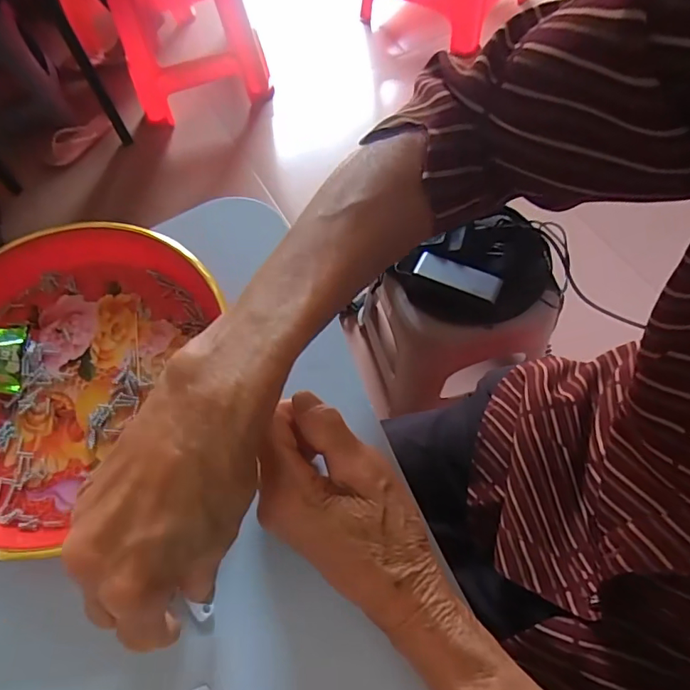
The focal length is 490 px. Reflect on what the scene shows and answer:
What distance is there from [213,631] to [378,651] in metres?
0.091

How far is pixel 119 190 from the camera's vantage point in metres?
1.579

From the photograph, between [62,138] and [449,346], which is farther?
[62,138]

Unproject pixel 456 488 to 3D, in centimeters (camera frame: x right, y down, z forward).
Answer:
(9.6, 12.6, 42.9)

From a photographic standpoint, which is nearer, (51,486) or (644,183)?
(644,183)

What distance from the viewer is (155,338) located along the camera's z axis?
333 millimetres

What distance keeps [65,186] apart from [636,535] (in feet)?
5.684

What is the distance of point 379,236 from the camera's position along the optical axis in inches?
9.75

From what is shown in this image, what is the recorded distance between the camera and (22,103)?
152.2 centimetres

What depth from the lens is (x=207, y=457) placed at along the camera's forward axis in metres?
0.193

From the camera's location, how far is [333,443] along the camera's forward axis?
0.233 metres

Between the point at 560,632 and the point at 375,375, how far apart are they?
704 millimetres

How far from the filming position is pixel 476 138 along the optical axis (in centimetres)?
25.8

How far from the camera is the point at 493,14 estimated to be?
1529mm

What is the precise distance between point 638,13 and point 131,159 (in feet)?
5.255

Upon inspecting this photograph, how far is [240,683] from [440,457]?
0.829ft

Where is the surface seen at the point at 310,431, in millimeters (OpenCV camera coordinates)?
(-17, 42, 236)

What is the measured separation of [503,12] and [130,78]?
3.833ft

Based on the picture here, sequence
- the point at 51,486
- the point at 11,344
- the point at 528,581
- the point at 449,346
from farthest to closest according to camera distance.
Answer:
the point at 449,346 > the point at 528,581 > the point at 11,344 > the point at 51,486

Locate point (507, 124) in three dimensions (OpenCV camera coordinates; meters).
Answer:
(0.079, -0.107, 0.252)

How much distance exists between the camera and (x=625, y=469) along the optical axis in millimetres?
320

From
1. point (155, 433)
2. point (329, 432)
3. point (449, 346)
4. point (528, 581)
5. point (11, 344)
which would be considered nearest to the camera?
point (155, 433)

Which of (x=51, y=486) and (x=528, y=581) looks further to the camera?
(x=528, y=581)
